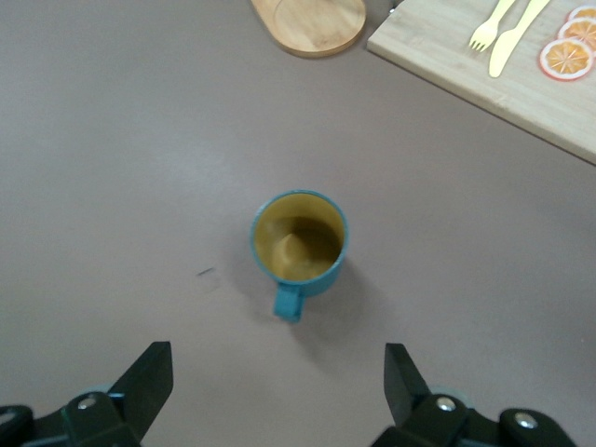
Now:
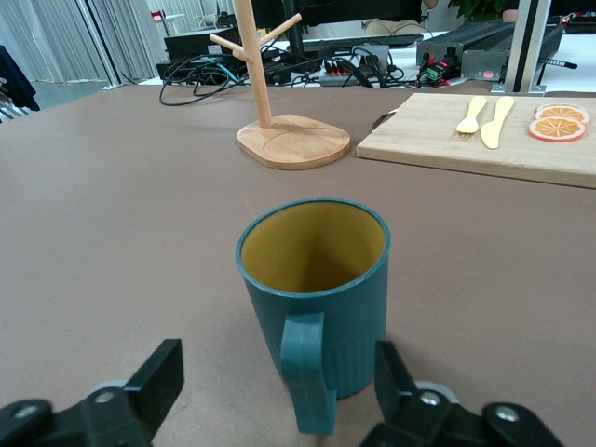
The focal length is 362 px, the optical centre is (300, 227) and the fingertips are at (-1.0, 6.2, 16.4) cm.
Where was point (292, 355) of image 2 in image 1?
[280, 308]
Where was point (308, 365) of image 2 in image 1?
[288, 315]
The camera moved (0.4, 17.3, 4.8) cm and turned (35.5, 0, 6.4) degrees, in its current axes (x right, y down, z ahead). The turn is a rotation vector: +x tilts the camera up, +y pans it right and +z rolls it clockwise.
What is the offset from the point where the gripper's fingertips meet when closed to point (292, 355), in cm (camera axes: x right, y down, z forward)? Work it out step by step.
Same point in image 1: (280, 308)
Lens distortion: small
With the camera's turn undone = (280, 308) rotated by (-35.5, 0, -6.4) degrees = (301, 633)
Disparity in y = 633 - 355 = 278 px
Pixels from centre = 633 - 227 = 406 px
Depth = (focal length × move down - pixels from centre × move ahead) / disparity = (362 × 17.3 - 406 × 4.8) / 278 = (6262.6 - 1948.8) / 278 = 4313.8 / 278 = 15.5 cm
Right of the camera = (x - centre x) × depth / focal length = (292 - 300) × 15.5 / 362 = -0.3 cm
Down from the camera = (y - centre y) × depth / focal length = (355 - 227) × 15.5 / 362 = 5.5 cm
Offset = (right, down, depth) - fingertips = (-0.3, 5.5, 15.5) - (-1.0, 6.2, 16.4) = (0.7, -0.7, -0.9) cm
Would the fingertips close on that exact spot? yes
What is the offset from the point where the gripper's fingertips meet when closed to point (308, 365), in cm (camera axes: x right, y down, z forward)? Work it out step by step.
Same point in image 1: (288, 315)
Lens distortion: small
With the camera's turn undone = (288, 315) rotated by (-35.5, 0, -6.4) degrees = (314, 647)
Disparity in y = 647 - 365 = 282 px
Pixels from centre = 647 - 227 = 420 px
Depth = (focal length × move down - pixels from centre × move ahead) / disparity = (362 × 17.3 - 420 × 4.8) / 282 = (6262.6 - 2016) / 282 = 4246.6 / 282 = 15.1 cm
Right of the camera = (x - centre x) × depth / focal length = (308 - 300) × 15.1 / 362 = 0.3 cm
Down from the camera = (y - centre y) × depth / focal length = (365 - 227) × 15.1 / 362 = 5.8 cm
Offset = (right, down, depth) - fingertips = (0.3, 5.8, 15.1) - (-1.0, 6.2, 16.4) = (1.3, -0.4, -1.3) cm
Would the fingertips close on that exact spot? yes
